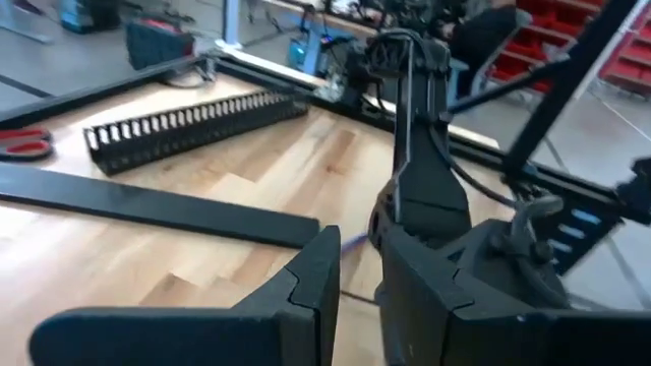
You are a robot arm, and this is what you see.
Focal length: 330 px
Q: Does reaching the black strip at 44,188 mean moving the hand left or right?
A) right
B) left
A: B)
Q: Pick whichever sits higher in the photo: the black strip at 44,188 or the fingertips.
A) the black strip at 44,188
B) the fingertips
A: A)
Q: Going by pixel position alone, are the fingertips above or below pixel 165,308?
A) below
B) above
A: B)
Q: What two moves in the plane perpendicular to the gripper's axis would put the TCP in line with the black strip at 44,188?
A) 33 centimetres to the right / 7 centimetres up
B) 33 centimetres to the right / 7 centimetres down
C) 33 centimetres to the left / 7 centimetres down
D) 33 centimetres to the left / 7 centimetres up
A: C)
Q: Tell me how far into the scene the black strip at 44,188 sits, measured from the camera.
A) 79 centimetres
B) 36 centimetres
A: B)
